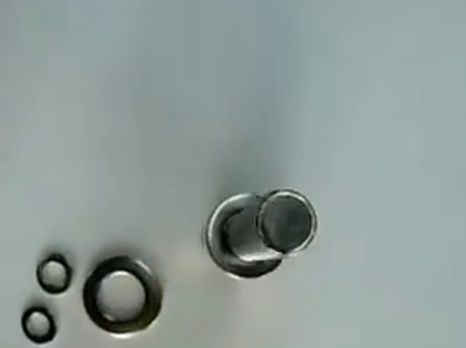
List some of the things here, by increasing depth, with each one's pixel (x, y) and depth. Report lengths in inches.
metal cylinder: [282, 223]; 3.4 in
large metal ring: [215, 244]; 5.4 in
large metal ring: [101, 272]; 5.7 in

